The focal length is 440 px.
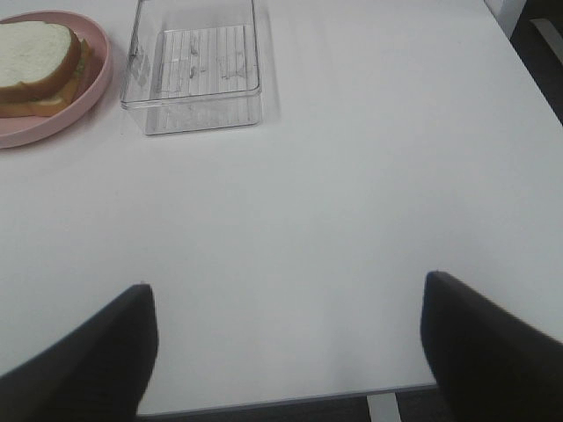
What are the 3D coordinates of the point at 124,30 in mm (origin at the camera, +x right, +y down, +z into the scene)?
(-196, -205, 553)

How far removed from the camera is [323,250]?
1.198ft

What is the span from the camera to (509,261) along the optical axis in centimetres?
35.1

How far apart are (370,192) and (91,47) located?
368mm

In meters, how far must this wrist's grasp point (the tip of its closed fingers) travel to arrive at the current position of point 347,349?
0.22

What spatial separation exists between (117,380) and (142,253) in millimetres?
290

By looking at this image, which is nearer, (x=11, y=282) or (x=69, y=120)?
(x=11, y=282)

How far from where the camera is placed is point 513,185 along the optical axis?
390 mm

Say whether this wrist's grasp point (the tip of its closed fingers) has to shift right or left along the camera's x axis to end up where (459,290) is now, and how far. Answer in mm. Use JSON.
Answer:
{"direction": "right", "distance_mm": 42}

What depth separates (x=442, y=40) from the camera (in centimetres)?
50.6

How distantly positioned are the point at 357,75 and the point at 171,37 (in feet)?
0.76

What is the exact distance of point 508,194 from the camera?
38.5 cm

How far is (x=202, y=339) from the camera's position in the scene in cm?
33.0

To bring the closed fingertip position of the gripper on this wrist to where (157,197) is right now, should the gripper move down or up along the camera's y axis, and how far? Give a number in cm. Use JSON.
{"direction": "up", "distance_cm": 2.9}

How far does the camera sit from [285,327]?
1.088ft

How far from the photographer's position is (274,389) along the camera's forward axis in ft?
1.01

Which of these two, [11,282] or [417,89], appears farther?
[417,89]

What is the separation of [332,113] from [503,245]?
0.20m

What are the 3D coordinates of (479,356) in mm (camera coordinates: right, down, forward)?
(40, 33, 91)

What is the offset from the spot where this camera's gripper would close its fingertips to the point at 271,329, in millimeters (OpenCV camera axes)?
(-8, 70, 211)

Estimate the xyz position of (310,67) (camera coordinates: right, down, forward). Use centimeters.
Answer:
(3.2, -14.3, 49.4)

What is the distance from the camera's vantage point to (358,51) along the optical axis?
1.652ft

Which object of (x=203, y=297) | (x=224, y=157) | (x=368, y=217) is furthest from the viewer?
(x=224, y=157)

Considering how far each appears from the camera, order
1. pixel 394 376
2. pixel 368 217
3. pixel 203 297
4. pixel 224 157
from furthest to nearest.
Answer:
pixel 224 157, pixel 368 217, pixel 203 297, pixel 394 376

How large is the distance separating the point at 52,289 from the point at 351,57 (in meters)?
0.38

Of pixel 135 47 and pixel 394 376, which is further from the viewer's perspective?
pixel 135 47

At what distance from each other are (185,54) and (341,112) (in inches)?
8.02
